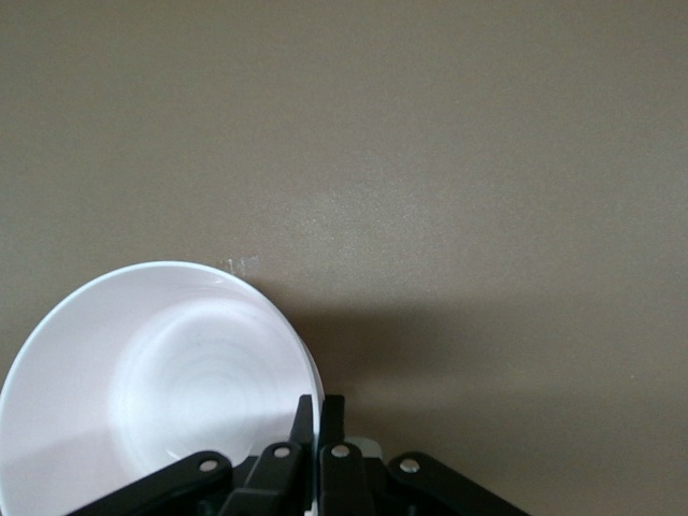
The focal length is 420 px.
Input: Camera-wise, point (x=49, y=183) or point (x=92, y=472), which is closer?
Output: point (x=92, y=472)
Input: dist point (x=156, y=34) to point (x=220, y=457) (millimeters)?
Output: 184
Input: How far does the camera sit from point (x=156, y=34) (millimeters)?
Output: 191
